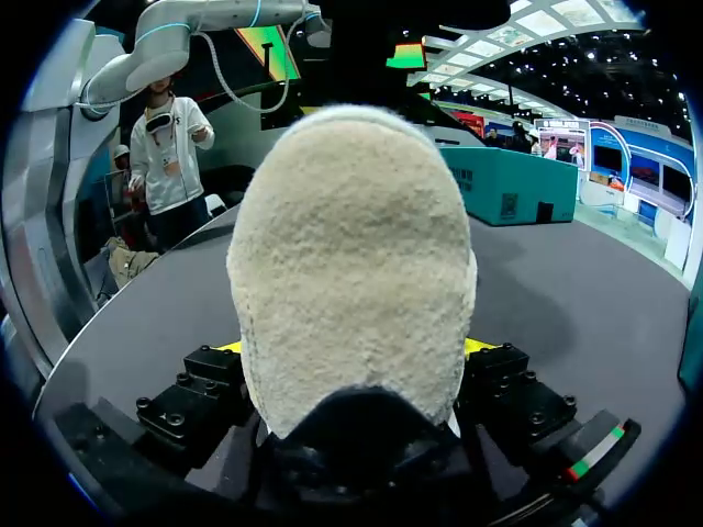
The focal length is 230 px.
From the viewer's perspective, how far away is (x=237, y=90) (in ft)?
6.530

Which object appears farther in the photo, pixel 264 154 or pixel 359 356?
pixel 264 154

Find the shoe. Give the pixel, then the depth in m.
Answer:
(352,251), 0.053 m

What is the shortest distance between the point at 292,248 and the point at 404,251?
2.6 centimetres

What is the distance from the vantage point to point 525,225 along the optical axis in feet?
1.195

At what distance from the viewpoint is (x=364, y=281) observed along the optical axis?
2.05 inches

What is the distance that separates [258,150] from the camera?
2204mm

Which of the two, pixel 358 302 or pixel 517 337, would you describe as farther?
pixel 517 337

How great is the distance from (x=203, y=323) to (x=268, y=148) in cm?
249.6

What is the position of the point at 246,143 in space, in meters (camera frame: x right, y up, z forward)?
(-1.199, 1.196, 2.145)

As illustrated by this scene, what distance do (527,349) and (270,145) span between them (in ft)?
8.636

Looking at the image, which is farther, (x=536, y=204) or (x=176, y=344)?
(x=536, y=204)

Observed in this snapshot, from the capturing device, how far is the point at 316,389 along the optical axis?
50 mm

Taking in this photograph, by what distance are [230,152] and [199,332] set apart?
8.634ft

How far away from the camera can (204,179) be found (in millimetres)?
2166

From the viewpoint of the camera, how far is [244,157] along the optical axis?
219.4cm

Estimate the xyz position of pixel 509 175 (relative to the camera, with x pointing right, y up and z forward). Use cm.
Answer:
(26.8, 13.6, 32.9)

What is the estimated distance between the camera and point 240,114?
79.55 inches
